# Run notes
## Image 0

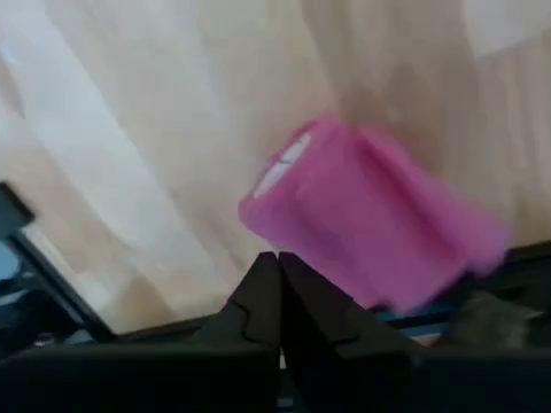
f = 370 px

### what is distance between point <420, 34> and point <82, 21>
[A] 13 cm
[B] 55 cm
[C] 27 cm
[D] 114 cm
A

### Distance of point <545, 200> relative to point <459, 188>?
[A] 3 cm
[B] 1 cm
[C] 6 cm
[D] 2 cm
A

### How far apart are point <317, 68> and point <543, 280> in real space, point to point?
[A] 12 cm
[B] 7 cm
A

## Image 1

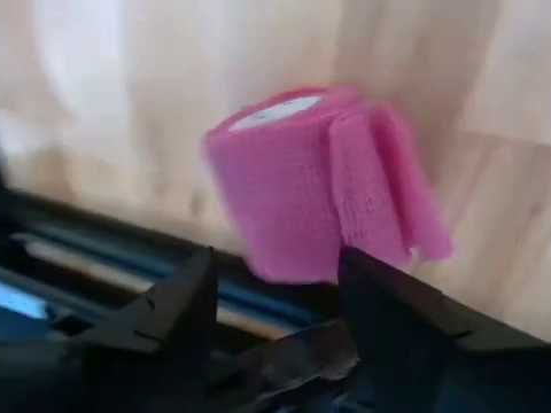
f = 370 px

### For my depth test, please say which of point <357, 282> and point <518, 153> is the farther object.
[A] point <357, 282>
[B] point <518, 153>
B

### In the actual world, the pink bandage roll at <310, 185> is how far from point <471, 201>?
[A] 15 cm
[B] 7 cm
B

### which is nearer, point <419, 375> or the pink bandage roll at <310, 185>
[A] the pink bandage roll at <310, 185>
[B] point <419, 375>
B

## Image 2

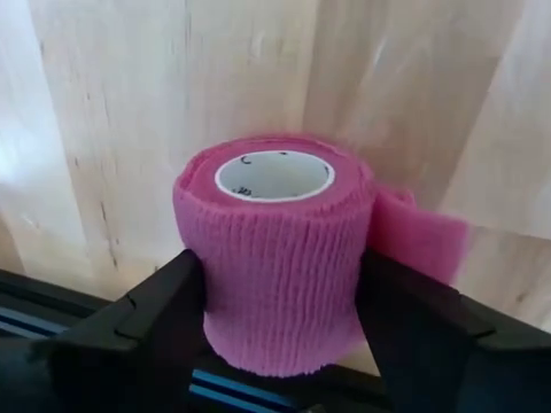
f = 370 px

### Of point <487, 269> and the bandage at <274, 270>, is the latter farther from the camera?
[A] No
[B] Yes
A

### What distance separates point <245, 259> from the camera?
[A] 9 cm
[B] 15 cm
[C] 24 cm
A

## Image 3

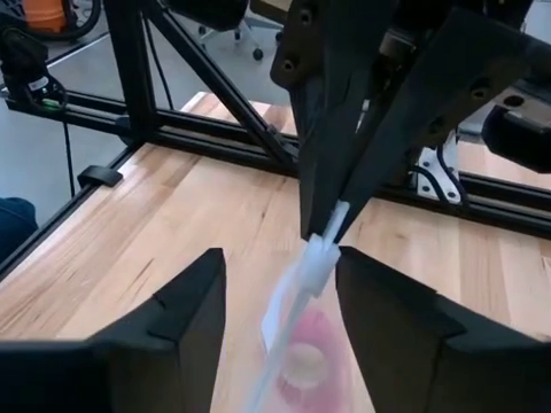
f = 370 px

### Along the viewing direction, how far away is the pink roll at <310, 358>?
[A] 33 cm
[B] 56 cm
A

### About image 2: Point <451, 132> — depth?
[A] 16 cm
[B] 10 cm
B

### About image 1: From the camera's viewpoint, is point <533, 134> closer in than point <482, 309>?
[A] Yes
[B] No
A

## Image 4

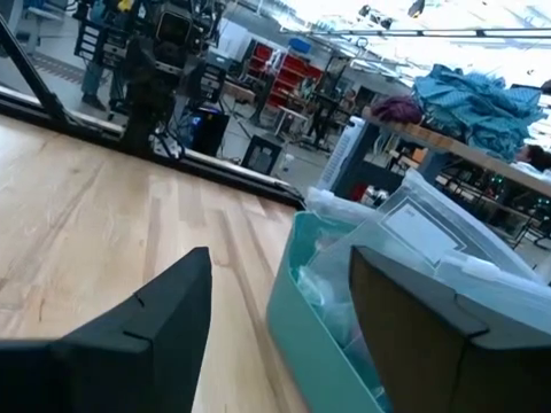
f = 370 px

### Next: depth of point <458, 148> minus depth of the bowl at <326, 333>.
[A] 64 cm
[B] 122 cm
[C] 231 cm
B

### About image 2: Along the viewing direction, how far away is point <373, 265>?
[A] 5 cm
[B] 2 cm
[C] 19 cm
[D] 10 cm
D

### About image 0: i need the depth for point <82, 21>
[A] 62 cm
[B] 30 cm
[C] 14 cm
C

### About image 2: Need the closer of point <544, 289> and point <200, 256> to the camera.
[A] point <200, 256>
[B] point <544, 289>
A

